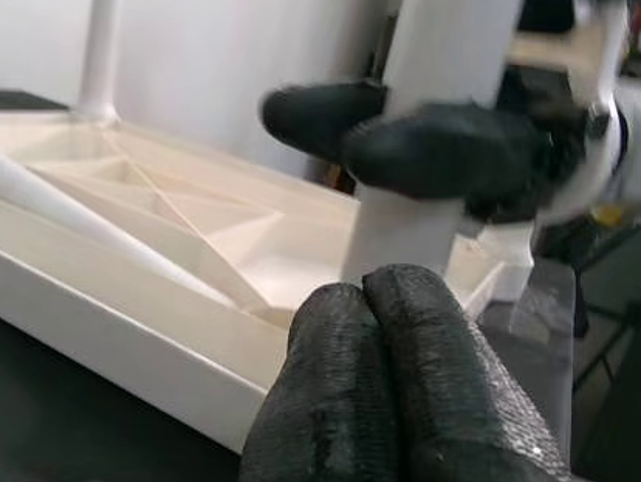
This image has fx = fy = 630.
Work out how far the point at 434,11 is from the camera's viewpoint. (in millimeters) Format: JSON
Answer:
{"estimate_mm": 216}
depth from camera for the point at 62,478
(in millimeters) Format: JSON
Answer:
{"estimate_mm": 253}
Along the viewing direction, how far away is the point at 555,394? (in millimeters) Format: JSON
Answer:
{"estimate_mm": 419}
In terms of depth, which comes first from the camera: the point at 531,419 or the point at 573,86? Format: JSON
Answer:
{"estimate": "point at 531,419"}
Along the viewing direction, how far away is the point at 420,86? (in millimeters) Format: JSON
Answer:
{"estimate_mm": 224}
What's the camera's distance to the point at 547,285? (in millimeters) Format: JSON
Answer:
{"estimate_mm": 639}
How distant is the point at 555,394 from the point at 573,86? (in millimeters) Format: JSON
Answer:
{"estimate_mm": 242}
